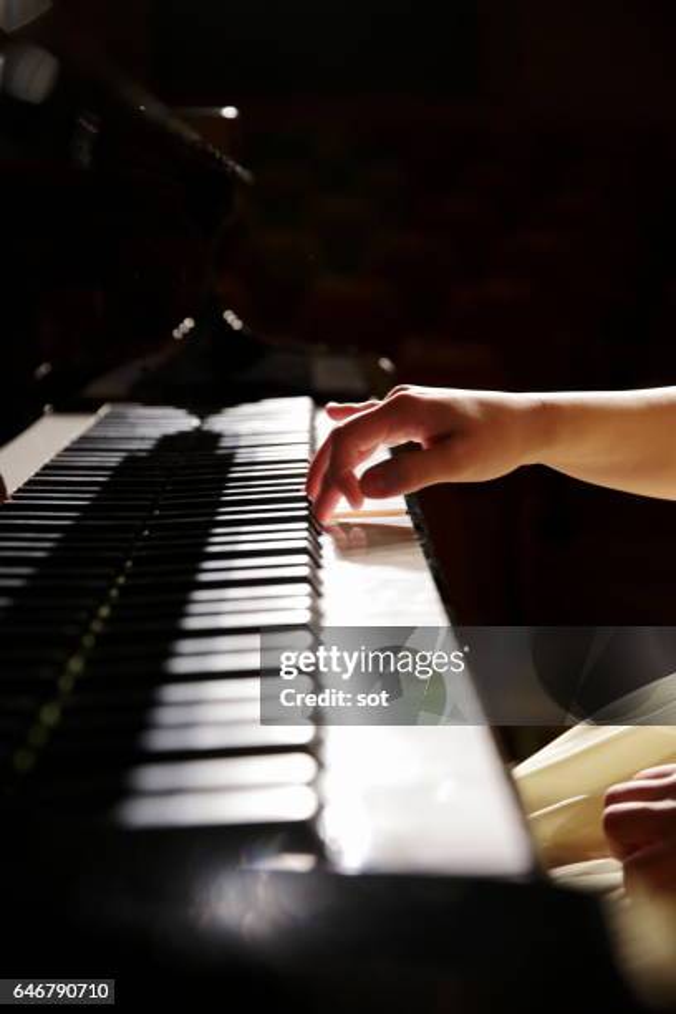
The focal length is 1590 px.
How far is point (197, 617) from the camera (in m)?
0.95
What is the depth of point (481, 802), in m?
0.78
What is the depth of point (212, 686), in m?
0.87
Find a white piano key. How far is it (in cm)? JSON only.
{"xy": [224, 774], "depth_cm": 79.0}
